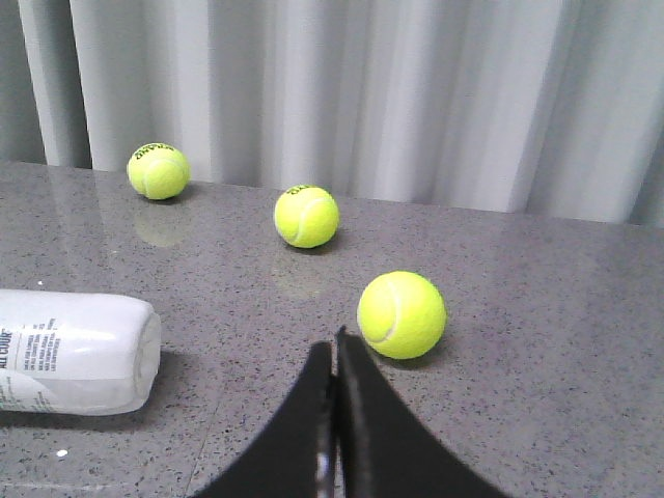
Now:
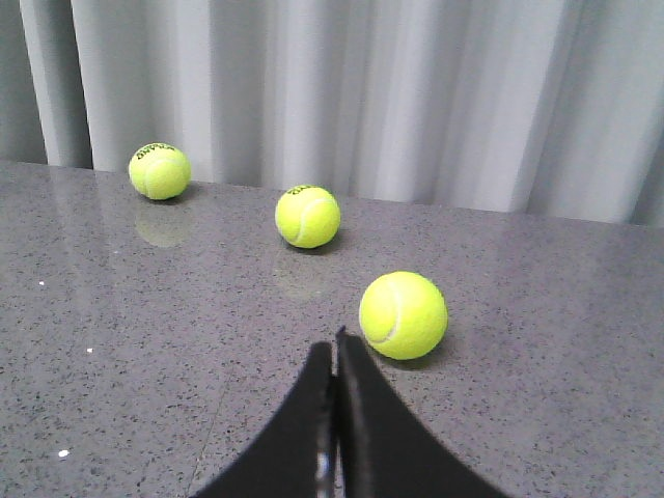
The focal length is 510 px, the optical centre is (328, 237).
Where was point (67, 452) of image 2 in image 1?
[66, 452]
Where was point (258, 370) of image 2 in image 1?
[257, 370]
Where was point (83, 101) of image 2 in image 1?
[82, 101]
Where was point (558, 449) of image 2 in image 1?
[556, 449]
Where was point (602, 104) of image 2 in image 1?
[600, 104]
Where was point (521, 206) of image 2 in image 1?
[520, 207]
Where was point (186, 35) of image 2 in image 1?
[185, 35]
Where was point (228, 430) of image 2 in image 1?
[227, 429]
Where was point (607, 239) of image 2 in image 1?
[606, 238]
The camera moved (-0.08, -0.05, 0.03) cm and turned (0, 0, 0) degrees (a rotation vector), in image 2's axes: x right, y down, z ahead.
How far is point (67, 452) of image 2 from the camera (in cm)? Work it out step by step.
Same point in image 1: (66, 452)
Lens distortion: small
Without the rotation = (66, 452) rotated by (0, 0, 0) degrees = (66, 452)
Disparity in x = 66 - 67 = -1 px, too small to triangulate
Depth: about 30.4 cm
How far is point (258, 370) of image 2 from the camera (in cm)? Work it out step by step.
Same point in image 1: (257, 370)
Lens distortion: small
Without the rotation = (257, 370) rotated by (0, 0, 0) degrees = (257, 370)
Disparity in x = 257 - 258 = -1 px, too small to triangulate
Depth: about 37.7 cm
